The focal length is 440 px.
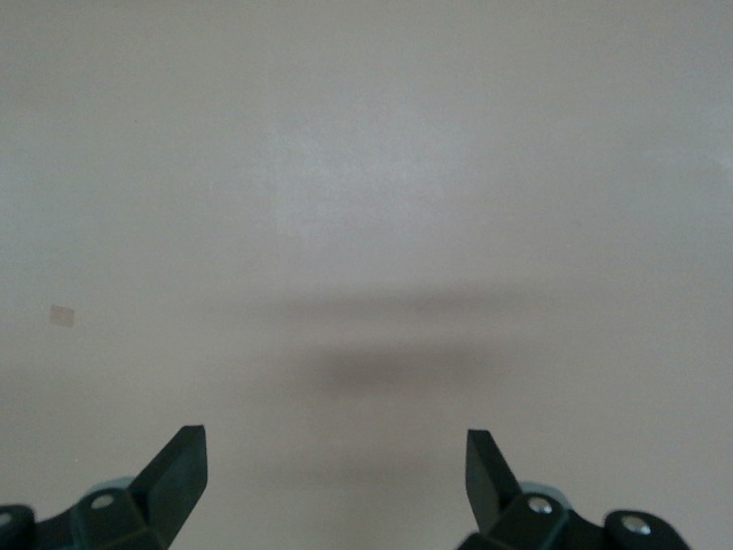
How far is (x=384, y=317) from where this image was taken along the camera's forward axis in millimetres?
559

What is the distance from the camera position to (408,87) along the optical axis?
0.53 metres

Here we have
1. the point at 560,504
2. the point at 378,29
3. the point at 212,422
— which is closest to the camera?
the point at 560,504

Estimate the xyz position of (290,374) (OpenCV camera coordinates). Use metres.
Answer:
(-0.101, 0.124, 0.566)

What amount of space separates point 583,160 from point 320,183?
1.062 feet

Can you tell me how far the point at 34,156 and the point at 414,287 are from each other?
490 millimetres

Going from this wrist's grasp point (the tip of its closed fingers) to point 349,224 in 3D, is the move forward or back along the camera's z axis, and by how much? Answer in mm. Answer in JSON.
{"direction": "forward", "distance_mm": 383}

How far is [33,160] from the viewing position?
0.53m

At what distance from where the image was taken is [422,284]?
0.56 metres

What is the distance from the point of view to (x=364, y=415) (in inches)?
22.54

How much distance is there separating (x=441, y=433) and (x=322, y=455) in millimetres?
158

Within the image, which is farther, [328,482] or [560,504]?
[328,482]

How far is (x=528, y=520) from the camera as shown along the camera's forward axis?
9.8 centimetres

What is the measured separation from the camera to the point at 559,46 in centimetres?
52.5

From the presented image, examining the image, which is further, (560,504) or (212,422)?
(212,422)

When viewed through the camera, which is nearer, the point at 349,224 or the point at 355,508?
the point at 349,224

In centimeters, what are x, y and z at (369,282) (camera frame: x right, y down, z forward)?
(0.0, 0.7, 55.4)

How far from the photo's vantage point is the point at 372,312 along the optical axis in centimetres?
55.8

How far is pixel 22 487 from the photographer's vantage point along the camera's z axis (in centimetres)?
57.9

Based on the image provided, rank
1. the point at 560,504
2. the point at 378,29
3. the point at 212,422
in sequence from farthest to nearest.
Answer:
the point at 212,422, the point at 378,29, the point at 560,504

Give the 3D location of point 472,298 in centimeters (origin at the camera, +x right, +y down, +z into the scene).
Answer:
(12.9, 2.7, 55.8)

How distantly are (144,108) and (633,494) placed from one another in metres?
0.80

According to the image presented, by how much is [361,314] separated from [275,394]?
15.2 cm

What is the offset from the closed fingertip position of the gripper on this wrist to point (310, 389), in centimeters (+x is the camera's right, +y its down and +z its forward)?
(-6.4, 8.4, 40.4)

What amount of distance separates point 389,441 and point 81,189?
0.50 metres

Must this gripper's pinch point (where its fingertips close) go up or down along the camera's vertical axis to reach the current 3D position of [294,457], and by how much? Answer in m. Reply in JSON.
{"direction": "down", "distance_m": 0.177}

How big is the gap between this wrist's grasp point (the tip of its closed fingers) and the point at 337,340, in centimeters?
40.0
